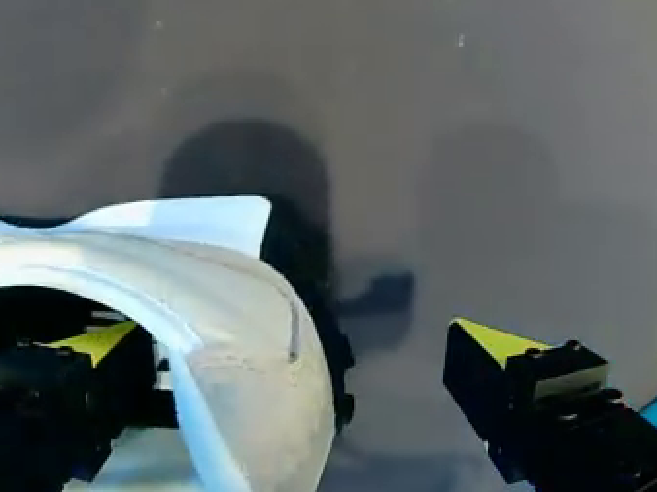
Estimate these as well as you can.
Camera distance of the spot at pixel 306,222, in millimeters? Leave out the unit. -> 168
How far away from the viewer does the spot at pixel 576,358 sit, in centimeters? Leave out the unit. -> 7.4
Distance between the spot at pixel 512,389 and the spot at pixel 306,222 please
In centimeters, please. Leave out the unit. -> 11.1
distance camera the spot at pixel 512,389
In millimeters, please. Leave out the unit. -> 75
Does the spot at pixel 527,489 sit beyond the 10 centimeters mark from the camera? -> yes
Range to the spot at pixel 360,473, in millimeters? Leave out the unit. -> 203
